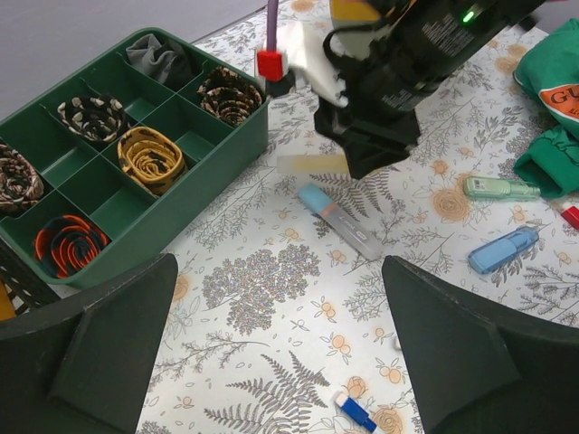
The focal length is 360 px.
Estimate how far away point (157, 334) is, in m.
0.130
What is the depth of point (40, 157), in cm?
45.5
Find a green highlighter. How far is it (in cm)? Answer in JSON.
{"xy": [479, 187], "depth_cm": 41.6}
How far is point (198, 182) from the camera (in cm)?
38.4
